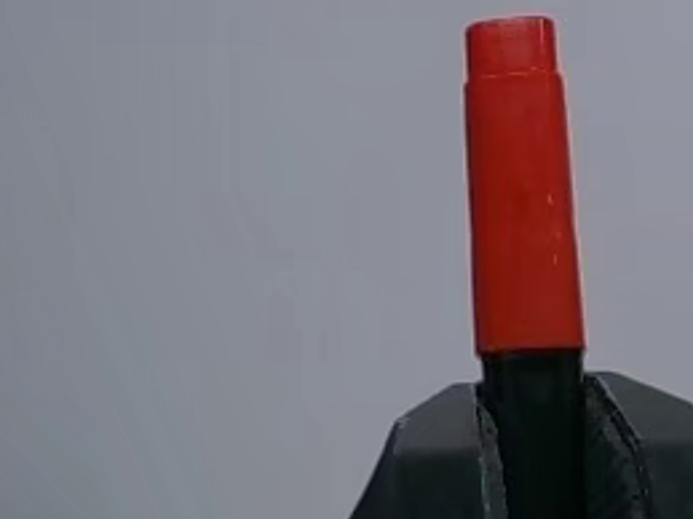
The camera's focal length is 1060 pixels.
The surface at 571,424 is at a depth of ninety-one millimetres.
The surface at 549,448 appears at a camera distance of ninety millimetres.
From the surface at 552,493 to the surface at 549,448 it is four millimetres.
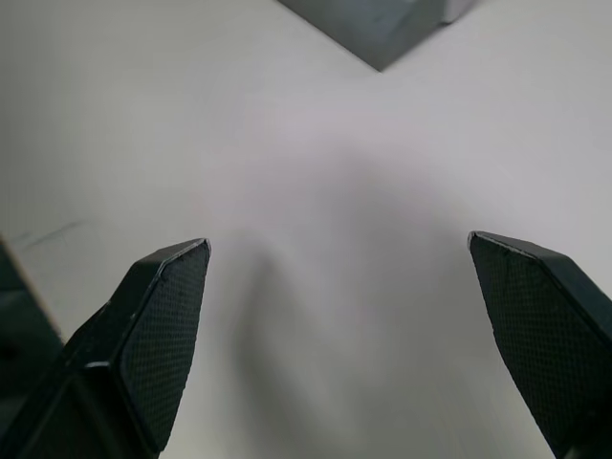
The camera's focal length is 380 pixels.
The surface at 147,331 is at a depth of sixty-four millimetres.
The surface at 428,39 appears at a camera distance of one hundred ninety millimetres.
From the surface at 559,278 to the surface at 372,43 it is one hundred fifty-seven millimetres.
